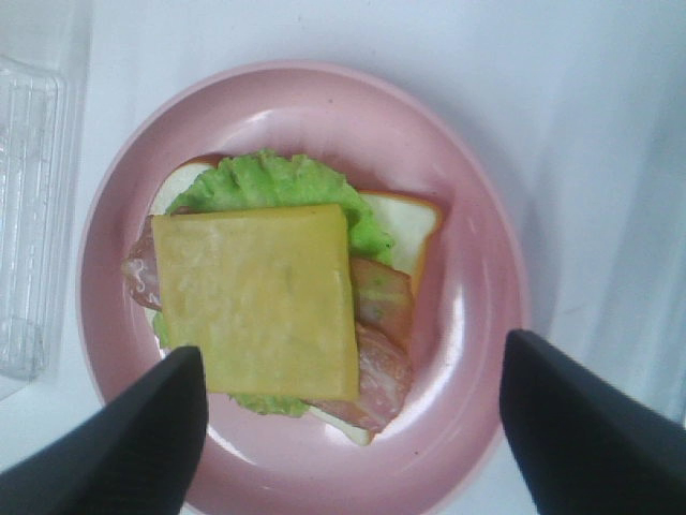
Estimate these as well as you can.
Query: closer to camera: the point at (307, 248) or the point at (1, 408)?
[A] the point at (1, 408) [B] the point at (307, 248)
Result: [B]
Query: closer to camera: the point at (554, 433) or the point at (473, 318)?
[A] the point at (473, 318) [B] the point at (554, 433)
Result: [B]
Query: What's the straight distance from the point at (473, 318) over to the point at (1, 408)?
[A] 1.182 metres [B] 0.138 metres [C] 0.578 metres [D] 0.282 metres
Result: [D]
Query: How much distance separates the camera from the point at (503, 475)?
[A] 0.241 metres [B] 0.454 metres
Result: [A]
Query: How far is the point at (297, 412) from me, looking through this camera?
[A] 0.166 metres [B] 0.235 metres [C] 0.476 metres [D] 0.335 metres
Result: [B]
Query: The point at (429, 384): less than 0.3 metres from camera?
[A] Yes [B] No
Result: [A]
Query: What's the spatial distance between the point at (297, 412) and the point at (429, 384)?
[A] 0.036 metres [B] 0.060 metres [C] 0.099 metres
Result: [B]
